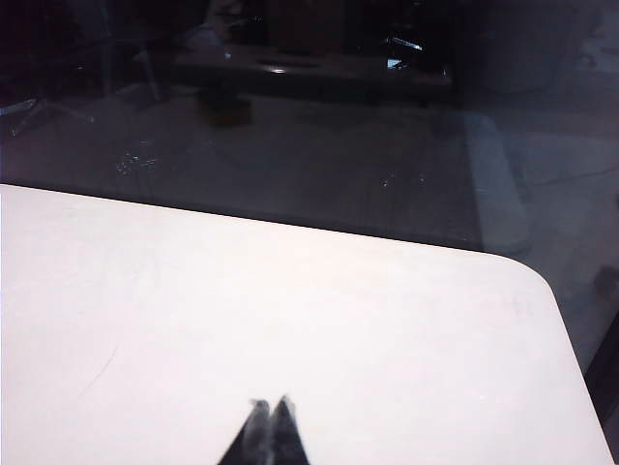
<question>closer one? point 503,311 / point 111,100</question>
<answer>Between point 503,311 and point 111,100, the lens is nearest to point 503,311.</answer>
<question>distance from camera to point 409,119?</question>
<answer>The z-distance from the camera to point 409,119 is 40.3cm.</answer>
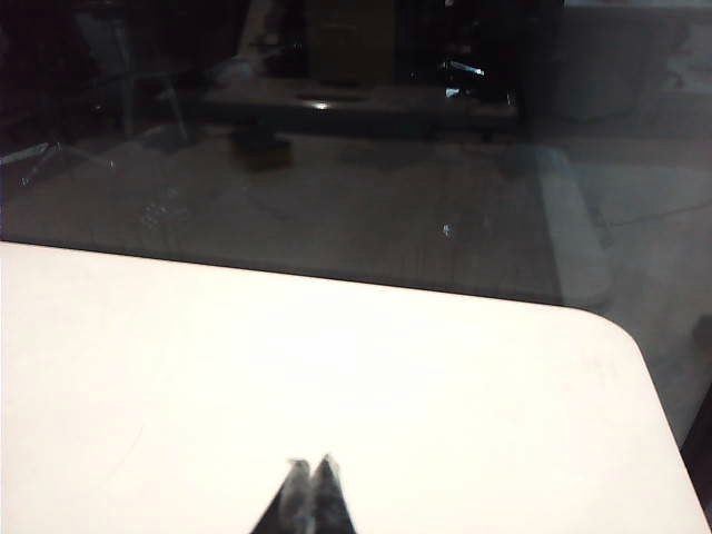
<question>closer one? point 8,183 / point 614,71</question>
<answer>Between point 8,183 and point 614,71, the lens is nearest to point 614,71.</answer>
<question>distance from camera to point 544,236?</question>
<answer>The z-distance from the camera to point 544,236 is 43.6cm.</answer>
